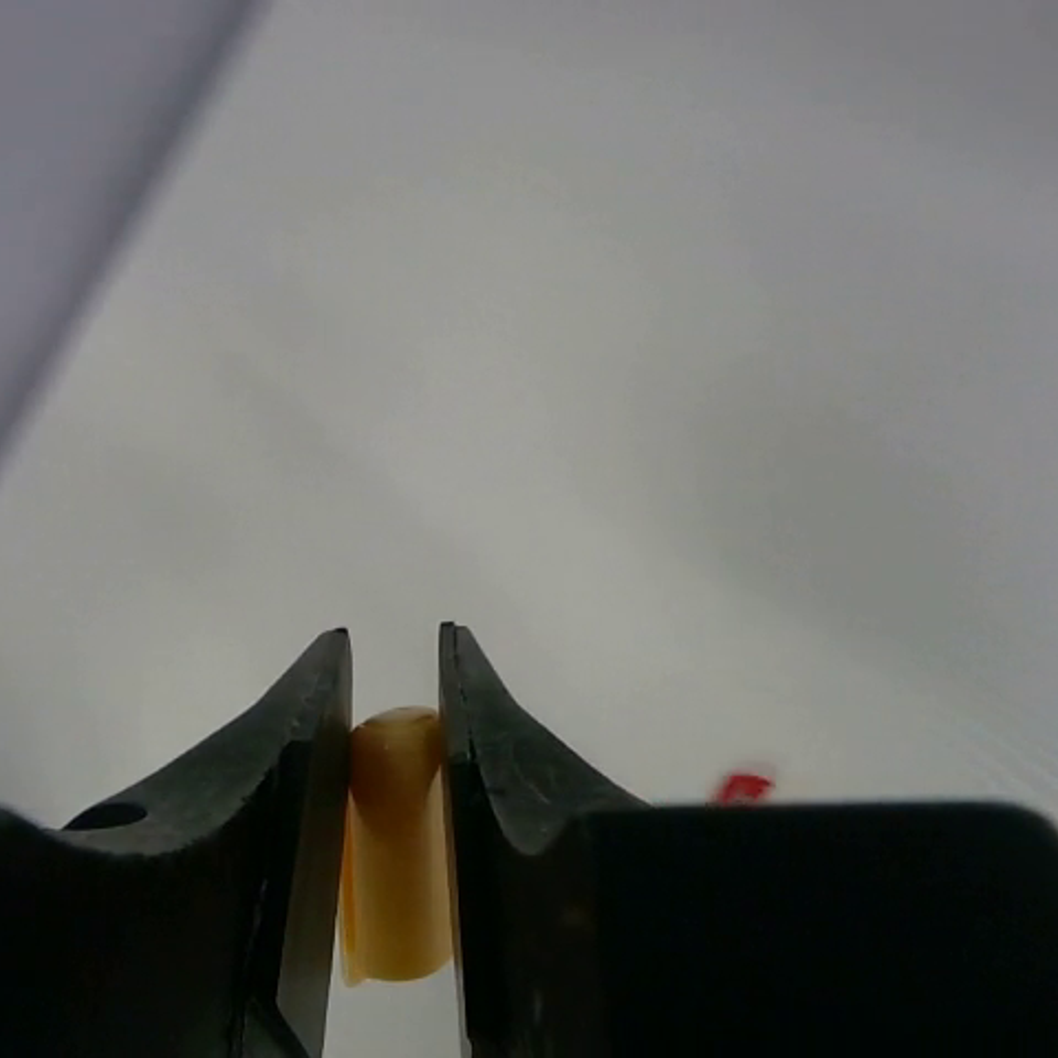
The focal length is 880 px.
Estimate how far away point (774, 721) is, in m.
0.26
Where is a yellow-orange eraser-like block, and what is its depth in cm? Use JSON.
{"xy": [397, 849], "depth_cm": 13.3}
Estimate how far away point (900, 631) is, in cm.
24.5
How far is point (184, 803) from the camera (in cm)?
7.7
